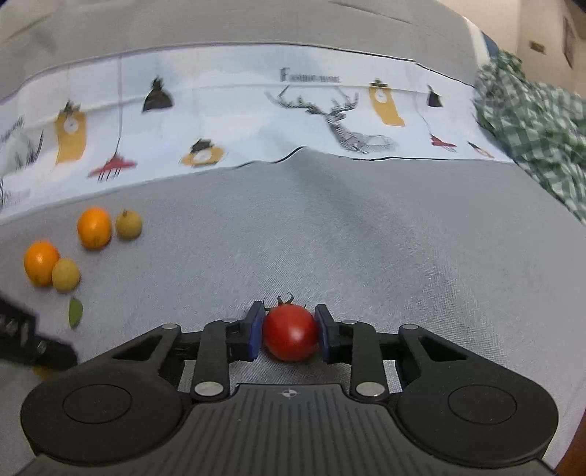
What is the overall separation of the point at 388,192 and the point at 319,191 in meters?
0.082

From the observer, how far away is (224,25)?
37.1 cm

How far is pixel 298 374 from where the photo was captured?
0.130 m

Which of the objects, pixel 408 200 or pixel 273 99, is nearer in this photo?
pixel 408 200

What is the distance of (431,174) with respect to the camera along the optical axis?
13.96 inches

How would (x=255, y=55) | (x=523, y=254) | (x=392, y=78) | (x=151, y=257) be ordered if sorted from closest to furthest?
1. (x=151, y=257)
2. (x=523, y=254)
3. (x=255, y=55)
4. (x=392, y=78)

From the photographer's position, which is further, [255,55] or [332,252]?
[255,55]

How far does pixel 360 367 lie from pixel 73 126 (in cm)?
52.5

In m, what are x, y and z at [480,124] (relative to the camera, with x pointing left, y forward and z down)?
(-0.558, 0.609, -0.356)

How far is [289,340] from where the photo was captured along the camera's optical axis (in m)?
0.120

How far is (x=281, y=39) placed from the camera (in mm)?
422

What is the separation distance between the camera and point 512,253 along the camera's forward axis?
0.222 m

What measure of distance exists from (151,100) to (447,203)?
19.10 inches

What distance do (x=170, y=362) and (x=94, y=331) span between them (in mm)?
117

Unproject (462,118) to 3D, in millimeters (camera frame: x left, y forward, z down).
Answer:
(-462, 577, -342)

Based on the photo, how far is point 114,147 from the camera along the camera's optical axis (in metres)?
0.347

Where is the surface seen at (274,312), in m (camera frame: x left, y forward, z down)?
(0.008, 0.130, 0.032)

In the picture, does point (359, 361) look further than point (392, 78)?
No

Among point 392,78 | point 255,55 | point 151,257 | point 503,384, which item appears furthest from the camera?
point 392,78

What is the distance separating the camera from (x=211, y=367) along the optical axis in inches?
2.63

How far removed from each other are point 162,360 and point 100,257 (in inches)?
7.01

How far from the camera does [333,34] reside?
0.446 meters

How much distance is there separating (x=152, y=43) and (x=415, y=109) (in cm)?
56.3
